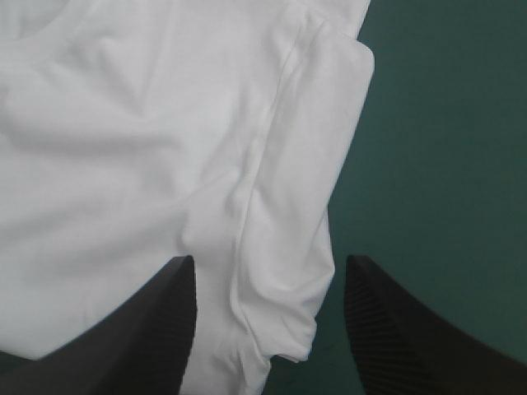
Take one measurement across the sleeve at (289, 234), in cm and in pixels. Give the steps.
True size ~ 23.0 cm
Edge pixels: (266, 355), (331, 23)
Size in the image = sqrt((331 - 266)**2 + (355 - 23)**2) = 338 px
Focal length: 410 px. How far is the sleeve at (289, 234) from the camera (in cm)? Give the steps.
Depth = focal length * true size / size in the image = 410 * 23.0 / 338 = 27.9 cm
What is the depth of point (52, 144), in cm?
29.0
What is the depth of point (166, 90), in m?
0.292
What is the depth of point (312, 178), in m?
0.270
